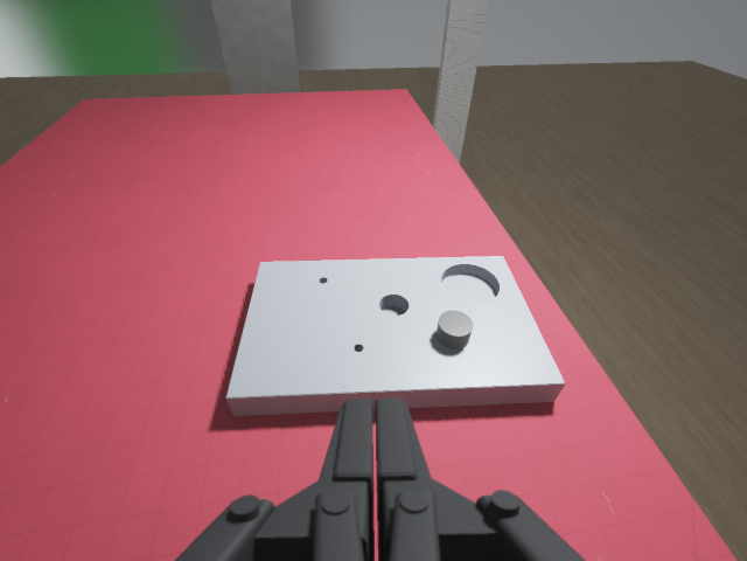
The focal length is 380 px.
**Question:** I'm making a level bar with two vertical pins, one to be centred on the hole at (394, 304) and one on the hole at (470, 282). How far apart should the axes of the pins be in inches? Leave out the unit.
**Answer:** 2

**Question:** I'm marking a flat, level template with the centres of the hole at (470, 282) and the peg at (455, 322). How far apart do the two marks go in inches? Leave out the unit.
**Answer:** 2

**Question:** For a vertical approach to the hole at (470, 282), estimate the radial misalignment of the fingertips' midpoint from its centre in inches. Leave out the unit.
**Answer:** 7

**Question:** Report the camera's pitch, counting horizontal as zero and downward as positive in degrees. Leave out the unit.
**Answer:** 43

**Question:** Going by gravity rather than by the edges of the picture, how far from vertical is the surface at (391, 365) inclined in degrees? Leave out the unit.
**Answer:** 90

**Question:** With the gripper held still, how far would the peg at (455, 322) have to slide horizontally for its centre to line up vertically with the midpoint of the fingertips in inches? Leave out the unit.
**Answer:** 4

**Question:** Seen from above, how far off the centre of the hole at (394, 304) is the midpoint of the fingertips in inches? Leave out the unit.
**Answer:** 5

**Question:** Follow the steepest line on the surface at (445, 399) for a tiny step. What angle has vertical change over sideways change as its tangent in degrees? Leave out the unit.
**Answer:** 90

